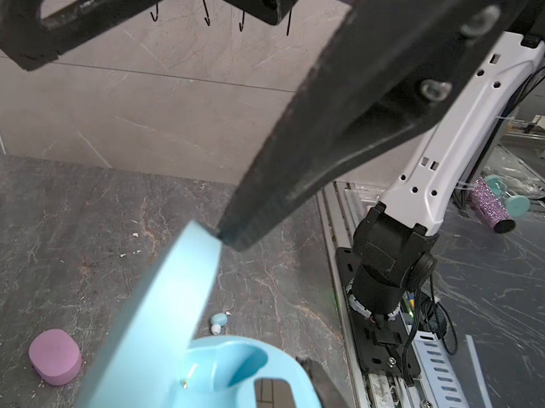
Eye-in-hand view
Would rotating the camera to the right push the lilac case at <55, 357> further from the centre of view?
yes
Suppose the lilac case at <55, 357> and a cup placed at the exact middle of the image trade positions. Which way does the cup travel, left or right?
left
